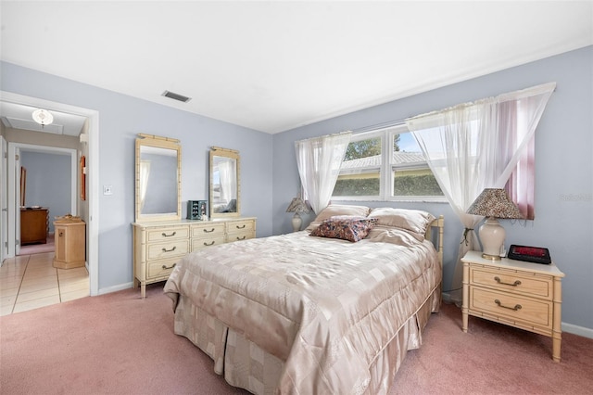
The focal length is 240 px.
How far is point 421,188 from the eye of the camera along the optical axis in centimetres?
302

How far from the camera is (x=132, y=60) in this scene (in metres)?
2.36

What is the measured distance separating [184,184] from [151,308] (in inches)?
69.1

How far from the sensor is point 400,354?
1.58 m

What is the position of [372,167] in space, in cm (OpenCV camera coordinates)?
(108, -43, 344)

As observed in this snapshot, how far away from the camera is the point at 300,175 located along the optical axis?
4.15 meters

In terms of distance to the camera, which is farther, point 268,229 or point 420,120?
point 268,229

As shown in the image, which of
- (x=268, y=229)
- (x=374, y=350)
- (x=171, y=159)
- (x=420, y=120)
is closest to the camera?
(x=374, y=350)

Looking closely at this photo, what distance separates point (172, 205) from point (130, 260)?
87cm

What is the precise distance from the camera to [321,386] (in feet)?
3.30

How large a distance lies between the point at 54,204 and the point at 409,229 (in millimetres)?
9270

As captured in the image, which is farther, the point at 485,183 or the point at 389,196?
the point at 389,196

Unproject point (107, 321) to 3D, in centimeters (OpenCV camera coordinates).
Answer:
(-179, 117, 229)

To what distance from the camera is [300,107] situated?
139 inches

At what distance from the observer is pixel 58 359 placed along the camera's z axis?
1745 millimetres

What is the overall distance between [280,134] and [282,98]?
1.50 meters

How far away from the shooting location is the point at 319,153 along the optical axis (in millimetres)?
3926

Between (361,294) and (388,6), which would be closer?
(361,294)

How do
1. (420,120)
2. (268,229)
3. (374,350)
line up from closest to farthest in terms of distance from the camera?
(374,350) < (420,120) < (268,229)

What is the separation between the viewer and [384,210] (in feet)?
9.63

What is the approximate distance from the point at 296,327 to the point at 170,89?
121 inches

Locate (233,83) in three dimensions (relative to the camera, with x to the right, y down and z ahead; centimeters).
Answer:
(-73, -132, 283)

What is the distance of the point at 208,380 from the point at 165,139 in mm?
2991
